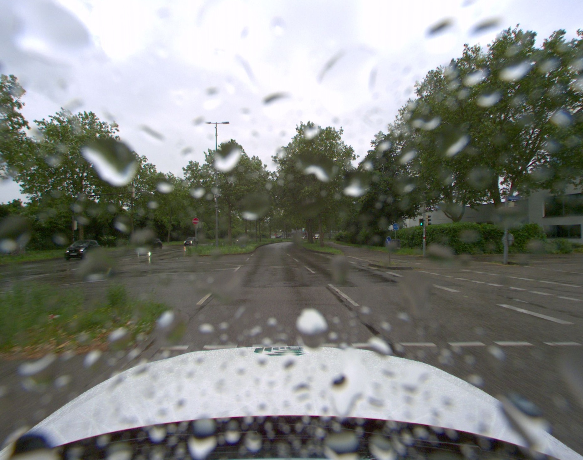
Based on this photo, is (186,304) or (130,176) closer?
(186,304)

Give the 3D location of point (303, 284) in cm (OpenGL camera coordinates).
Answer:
(34, -168, -939)

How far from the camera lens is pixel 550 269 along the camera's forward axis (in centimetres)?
1362

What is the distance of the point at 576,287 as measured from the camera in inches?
362

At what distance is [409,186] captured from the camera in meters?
33.2

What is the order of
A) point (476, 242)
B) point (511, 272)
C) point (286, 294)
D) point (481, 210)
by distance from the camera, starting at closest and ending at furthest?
1. point (286, 294)
2. point (511, 272)
3. point (476, 242)
4. point (481, 210)

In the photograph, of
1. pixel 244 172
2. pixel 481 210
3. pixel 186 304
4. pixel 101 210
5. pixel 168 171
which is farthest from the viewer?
pixel 168 171

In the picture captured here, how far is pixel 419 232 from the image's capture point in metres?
28.9

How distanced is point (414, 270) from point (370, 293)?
6.25 metres

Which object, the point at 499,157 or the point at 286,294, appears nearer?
the point at 286,294

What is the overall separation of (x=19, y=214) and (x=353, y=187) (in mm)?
35921

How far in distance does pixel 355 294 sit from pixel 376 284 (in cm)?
195

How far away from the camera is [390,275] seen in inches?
468

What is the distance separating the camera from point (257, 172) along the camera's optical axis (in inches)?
1432

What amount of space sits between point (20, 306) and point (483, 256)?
83.6 ft

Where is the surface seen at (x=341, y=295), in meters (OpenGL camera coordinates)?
(1.28, -1.67, -7.92)

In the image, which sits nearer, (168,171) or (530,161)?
(530,161)

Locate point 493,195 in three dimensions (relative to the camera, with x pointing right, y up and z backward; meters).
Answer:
(16.85, 2.85, -26.41)

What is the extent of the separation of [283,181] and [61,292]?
92.4 feet

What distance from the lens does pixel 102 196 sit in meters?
32.6

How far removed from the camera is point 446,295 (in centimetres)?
777

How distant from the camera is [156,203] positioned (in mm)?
42442

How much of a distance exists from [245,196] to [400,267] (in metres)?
23.2
